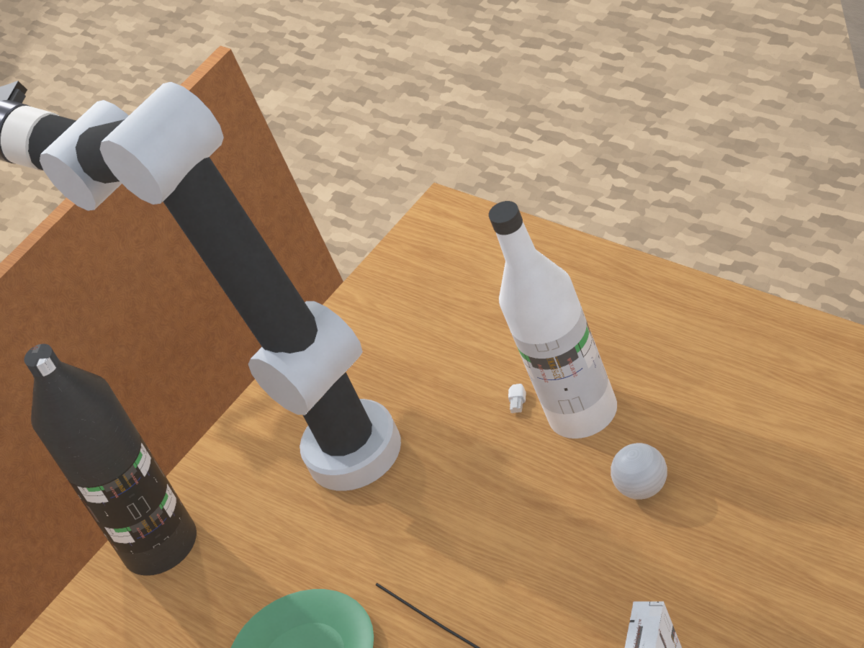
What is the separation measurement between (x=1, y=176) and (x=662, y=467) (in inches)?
87.14

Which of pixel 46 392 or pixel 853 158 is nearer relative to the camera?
pixel 46 392

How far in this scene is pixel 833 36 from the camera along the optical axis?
364.0 centimetres

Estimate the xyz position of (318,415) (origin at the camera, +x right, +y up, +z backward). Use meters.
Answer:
(-0.119, -0.096, -2.292)

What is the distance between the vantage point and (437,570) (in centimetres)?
223.5

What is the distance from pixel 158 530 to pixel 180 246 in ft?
1.908

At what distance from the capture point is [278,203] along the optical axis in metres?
2.913

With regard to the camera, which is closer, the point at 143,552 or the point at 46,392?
the point at 46,392

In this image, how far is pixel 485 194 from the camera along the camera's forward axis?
3.637 metres

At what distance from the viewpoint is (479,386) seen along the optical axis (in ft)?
7.860

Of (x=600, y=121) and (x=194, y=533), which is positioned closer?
(x=194, y=533)

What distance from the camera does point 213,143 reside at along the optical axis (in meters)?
2.115

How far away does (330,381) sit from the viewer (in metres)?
2.256

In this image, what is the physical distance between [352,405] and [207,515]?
0.720ft

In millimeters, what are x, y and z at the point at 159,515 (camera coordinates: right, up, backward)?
(-288, -202, -2306)

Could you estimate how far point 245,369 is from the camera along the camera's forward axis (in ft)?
9.705

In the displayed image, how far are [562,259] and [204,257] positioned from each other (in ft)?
1.621
